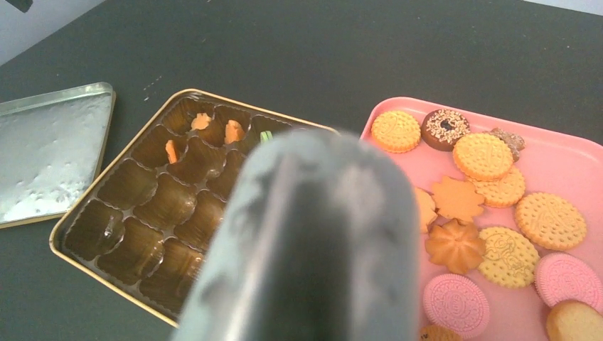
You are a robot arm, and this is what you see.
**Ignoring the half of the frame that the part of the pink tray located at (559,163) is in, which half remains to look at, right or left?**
left

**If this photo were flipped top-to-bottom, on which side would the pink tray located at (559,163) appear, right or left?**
right

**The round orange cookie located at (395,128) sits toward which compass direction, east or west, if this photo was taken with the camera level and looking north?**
east

